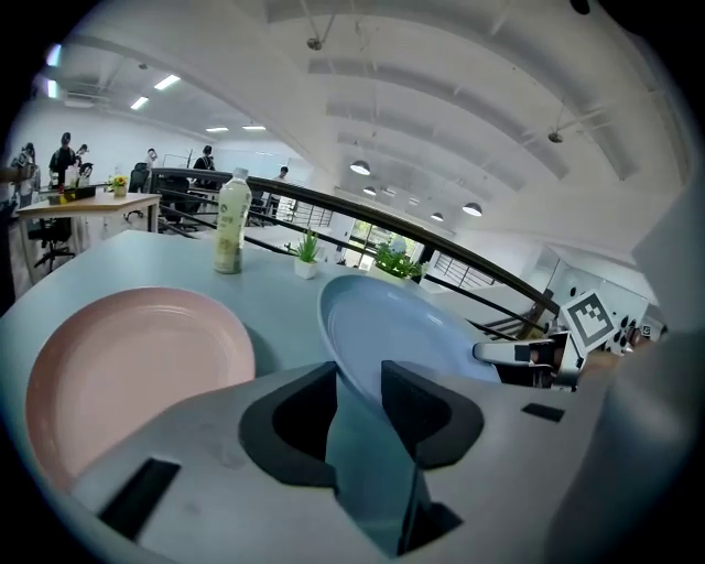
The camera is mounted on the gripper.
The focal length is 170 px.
Check: the surface at (353, 210) nearer than 0.5 metres to camera?
=> no
Check: the blue plate at pixel (408, 329) nearer than 0.3 metres to camera?
=> yes
Check: the surface at (392, 262) nearer than 0.82 metres to camera?
=> yes
Check: the surface at (390, 262) nearer than 1.1 metres to camera?
=> yes
Check: the surface at (408, 288) nearer than 1 metre to camera?
=> yes
